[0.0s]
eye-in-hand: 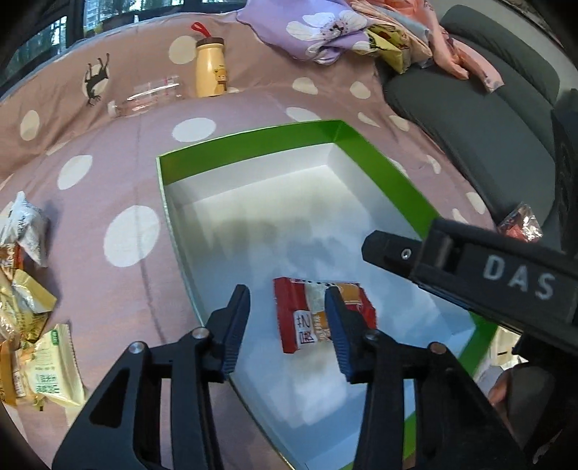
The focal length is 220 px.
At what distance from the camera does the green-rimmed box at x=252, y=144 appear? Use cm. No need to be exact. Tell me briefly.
Close to 19 centimetres.
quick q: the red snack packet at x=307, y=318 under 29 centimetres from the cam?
Yes
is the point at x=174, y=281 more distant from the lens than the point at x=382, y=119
No
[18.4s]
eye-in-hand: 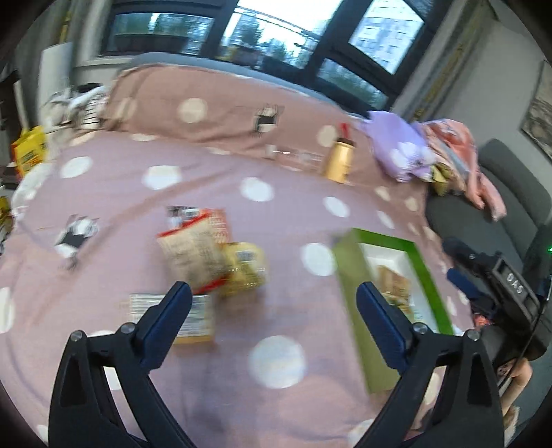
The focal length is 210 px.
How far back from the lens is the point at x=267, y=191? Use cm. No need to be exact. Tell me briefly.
44 centimetres from the camera.
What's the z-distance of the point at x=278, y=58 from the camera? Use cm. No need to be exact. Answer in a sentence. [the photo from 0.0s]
I'd say 39 centimetres.
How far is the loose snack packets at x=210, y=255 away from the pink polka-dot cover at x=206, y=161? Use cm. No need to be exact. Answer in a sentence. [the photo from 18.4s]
They're about 26 centimetres apart.
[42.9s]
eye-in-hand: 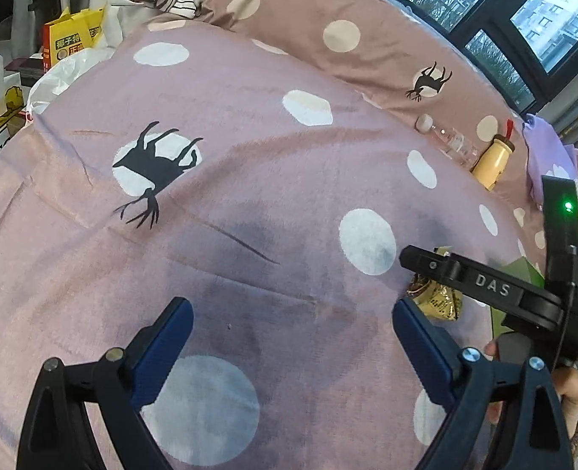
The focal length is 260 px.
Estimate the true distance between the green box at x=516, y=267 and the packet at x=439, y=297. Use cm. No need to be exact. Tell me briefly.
approx 21 centimetres
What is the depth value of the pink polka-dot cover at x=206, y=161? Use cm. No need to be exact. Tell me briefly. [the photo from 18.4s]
43 centimetres, roughly.
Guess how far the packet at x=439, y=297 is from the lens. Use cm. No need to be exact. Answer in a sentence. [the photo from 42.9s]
I'd estimate 18 centimetres.
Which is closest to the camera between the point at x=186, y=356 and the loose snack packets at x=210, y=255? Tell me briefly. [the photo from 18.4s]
The point at x=186, y=356, I think.
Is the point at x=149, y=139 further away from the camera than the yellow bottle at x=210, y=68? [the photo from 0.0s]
No
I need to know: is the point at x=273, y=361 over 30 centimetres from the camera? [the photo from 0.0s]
No
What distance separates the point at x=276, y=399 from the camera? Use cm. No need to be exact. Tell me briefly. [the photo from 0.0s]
Estimated at 13 centimetres.
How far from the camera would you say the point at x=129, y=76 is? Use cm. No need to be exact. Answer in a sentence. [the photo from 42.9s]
I'd estimate 20 centimetres.
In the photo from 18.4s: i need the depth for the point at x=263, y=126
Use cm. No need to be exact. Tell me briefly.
Maybe 53 centimetres.
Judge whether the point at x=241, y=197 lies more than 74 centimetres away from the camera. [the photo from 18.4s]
No
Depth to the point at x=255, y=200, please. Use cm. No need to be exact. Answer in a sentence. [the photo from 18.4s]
That's 41 centimetres.
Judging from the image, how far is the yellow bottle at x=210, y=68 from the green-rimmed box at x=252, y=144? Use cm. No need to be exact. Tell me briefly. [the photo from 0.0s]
roughly 31 centimetres
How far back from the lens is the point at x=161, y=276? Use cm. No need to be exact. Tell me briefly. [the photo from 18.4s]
About 24 centimetres.
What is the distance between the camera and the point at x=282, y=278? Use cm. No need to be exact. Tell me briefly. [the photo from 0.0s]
Estimated at 18 centimetres.
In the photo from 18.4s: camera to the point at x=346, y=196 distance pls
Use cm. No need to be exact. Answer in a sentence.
That's 58 centimetres.
